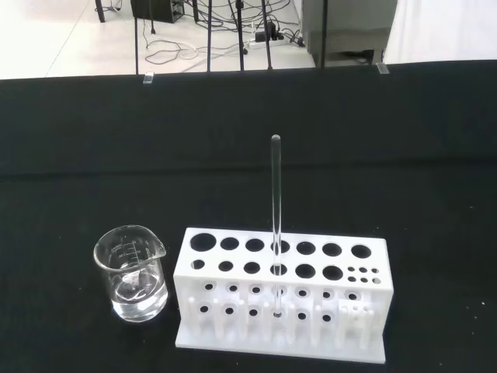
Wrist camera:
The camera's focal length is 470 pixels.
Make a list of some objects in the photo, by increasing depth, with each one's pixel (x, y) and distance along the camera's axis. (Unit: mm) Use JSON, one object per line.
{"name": "glass stirring rod", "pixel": [276, 141], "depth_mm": 410}
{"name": "white test tube rack", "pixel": [331, 298], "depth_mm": 500}
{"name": "glass beaker", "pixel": [129, 256], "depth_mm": 570}

